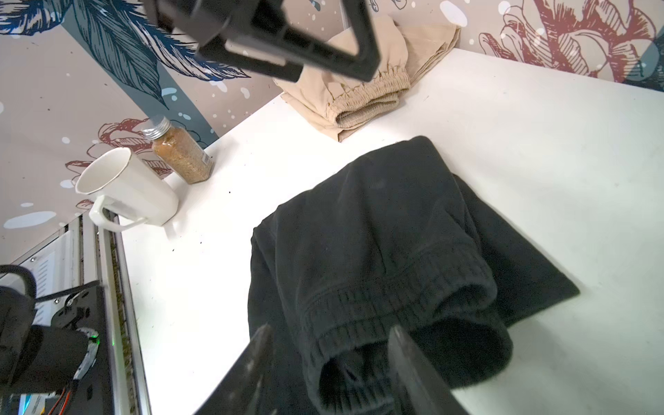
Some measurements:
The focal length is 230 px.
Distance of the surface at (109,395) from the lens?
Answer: About 26.6cm.
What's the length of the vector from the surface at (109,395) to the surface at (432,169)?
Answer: About 44.0cm.
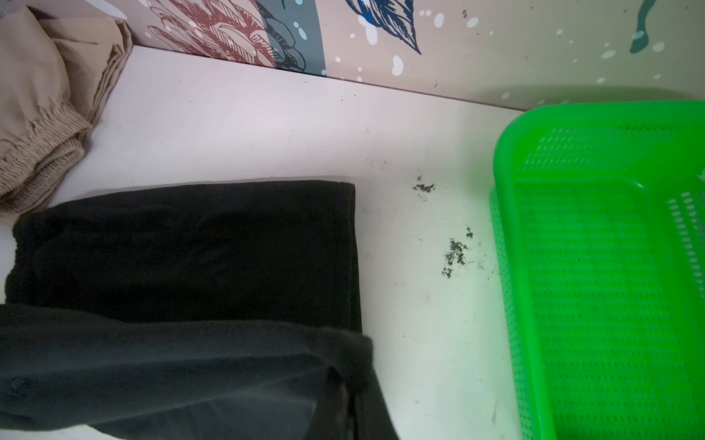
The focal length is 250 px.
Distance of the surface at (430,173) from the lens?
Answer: About 34.0cm.
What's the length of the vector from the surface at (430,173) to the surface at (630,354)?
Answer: About 28.4cm.
